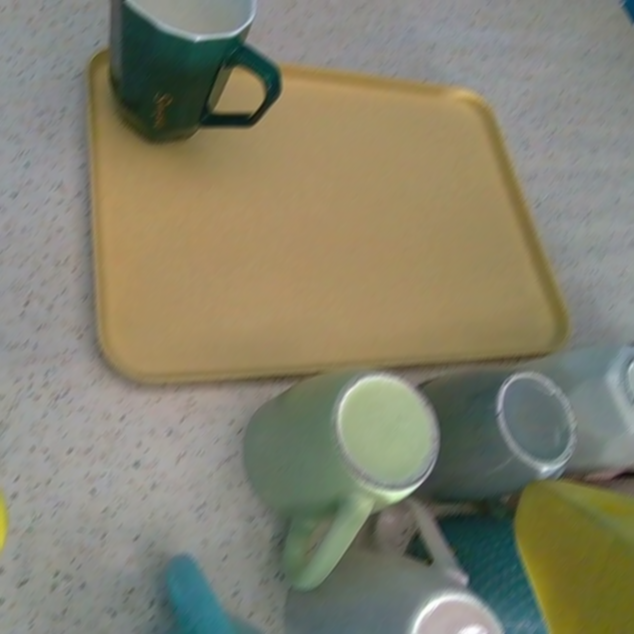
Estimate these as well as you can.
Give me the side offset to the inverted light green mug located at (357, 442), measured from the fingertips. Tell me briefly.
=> Just about 4.5 cm right.
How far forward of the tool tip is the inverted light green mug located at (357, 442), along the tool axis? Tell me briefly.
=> Close to 11.7 cm.
